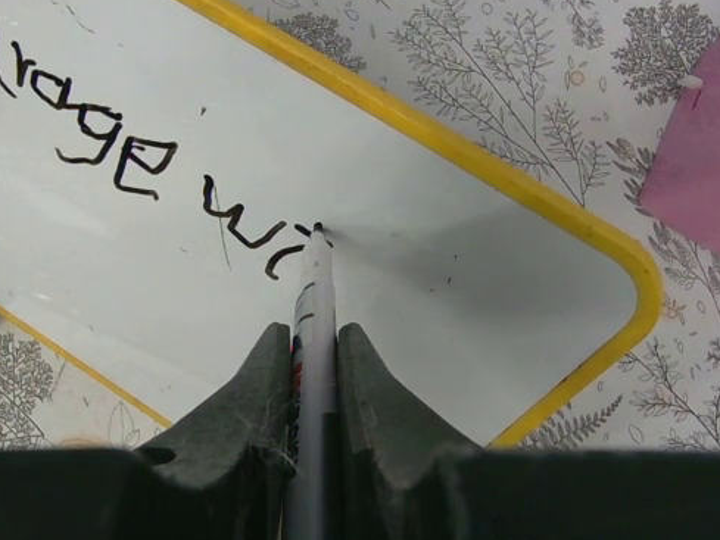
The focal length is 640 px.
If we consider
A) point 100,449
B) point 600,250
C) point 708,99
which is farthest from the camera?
point 708,99

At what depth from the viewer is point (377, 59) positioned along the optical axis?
35.0 centimetres

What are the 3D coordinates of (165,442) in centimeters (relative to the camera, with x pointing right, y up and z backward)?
(-2.5, -2.2, -8.1)

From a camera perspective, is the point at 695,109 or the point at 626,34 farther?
the point at 626,34

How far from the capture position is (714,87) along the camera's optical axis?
1.053 ft

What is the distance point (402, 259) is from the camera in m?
0.19

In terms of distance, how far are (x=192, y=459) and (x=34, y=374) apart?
0.30 m

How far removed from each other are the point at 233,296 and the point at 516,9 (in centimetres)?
23.9

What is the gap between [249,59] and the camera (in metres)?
0.17

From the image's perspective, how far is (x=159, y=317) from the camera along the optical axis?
0.25 m

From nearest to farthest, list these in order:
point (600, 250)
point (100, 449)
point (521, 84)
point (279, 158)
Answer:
point (100, 449)
point (600, 250)
point (279, 158)
point (521, 84)

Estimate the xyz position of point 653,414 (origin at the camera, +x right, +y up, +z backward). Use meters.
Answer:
(0.150, -0.074, -0.338)

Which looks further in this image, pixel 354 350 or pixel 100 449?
pixel 354 350

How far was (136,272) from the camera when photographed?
24.3cm

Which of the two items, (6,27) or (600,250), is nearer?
(600,250)

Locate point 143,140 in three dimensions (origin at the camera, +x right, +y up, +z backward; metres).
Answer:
(-0.070, 0.042, -0.200)

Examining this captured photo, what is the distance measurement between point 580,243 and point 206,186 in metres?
0.11

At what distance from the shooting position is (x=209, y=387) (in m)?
0.27

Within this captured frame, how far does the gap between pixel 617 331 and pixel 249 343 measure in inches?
5.07

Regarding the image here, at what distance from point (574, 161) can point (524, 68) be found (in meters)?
0.06

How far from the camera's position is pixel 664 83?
353 mm

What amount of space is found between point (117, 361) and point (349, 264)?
0.15m

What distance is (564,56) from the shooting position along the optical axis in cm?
35.3
